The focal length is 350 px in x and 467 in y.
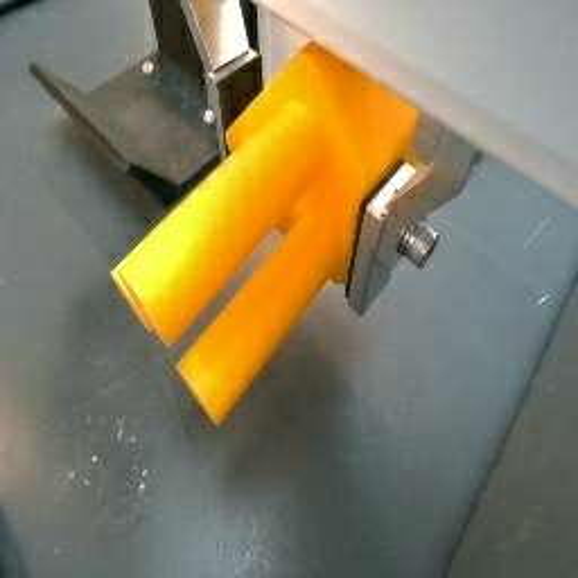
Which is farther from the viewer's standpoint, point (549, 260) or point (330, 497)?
point (549, 260)

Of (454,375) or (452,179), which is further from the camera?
(454,375)

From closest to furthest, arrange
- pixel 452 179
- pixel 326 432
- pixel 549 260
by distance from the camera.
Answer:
pixel 452 179 → pixel 326 432 → pixel 549 260

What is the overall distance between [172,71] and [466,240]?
241 millimetres

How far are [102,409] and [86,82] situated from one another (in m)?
0.229

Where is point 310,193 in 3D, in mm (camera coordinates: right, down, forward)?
(10, -24, 120)

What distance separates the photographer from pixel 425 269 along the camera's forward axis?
203 mm

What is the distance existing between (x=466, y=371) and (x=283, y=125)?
132mm

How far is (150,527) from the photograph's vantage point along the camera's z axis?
14.5 centimetres

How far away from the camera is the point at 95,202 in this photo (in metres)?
0.230

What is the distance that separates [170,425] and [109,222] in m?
0.114

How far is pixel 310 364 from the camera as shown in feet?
0.582

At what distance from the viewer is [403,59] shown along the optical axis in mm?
69

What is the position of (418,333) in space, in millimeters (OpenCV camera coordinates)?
(72, 17, 185)

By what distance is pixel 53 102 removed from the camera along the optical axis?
0.282 metres

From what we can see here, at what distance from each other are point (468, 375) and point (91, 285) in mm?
206

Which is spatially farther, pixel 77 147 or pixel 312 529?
pixel 77 147

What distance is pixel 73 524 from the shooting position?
146 mm

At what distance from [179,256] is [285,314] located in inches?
1.62

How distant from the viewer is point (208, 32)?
0.445 ft

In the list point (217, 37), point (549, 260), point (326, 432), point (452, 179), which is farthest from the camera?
point (549, 260)

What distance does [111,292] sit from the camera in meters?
0.198

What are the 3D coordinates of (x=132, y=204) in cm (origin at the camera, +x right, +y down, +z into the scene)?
(-9.8, -4.2, 22.9)
